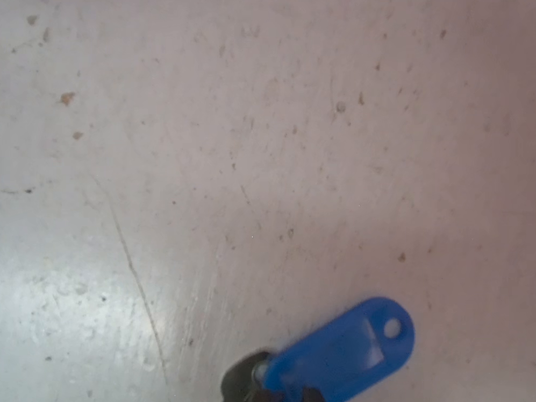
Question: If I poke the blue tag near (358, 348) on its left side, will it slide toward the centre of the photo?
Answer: no

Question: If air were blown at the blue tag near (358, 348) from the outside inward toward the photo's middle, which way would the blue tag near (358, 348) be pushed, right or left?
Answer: left

